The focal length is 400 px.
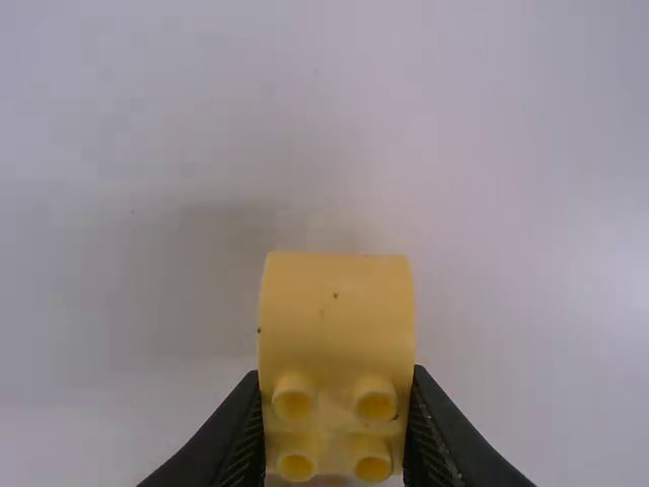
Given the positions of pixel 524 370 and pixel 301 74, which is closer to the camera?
pixel 301 74

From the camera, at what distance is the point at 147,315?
125mm

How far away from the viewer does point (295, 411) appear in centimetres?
7.9

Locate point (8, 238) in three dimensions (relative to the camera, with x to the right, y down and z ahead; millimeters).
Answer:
(-97, -3, 118)

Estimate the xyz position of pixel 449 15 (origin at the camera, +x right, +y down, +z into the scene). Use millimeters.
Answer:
(34, -68, 115)

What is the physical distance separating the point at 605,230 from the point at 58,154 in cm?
17.4

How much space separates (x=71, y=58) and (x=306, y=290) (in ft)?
0.31

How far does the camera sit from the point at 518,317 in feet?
0.44

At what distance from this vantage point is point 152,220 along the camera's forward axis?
0.393ft

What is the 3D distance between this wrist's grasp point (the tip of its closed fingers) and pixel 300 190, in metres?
0.06

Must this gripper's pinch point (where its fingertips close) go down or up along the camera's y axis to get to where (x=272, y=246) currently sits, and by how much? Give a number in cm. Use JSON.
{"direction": "up", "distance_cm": 3.5}

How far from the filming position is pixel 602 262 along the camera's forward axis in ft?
0.44

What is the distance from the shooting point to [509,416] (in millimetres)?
143

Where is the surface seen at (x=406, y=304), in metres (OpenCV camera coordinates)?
(0.015, 0.012, 0.082)

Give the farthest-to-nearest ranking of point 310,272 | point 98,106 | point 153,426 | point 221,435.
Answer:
1. point 153,426
2. point 98,106
3. point 310,272
4. point 221,435

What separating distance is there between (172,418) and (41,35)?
0.12m

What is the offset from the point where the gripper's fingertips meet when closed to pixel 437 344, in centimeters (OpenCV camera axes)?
(3.5, -0.1, 4.0)

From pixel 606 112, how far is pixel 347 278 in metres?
0.10

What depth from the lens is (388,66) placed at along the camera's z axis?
11.7cm

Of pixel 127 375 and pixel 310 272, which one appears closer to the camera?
pixel 310 272

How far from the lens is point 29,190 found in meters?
0.12

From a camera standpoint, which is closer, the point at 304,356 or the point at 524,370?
the point at 304,356

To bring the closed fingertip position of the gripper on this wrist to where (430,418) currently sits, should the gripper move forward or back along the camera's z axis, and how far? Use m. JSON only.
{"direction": "back", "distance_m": 0.027}

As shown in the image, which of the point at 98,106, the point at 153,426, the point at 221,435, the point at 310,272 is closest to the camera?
the point at 221,435

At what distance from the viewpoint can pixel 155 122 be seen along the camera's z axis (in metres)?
0.12

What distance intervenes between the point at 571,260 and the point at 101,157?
6.00 inches
